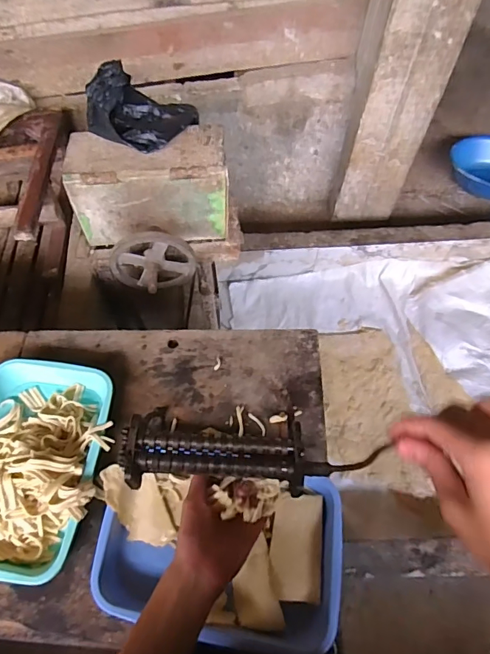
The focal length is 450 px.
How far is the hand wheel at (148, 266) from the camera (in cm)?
101.9
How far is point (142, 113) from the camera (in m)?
0.91
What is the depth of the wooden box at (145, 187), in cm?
103.6
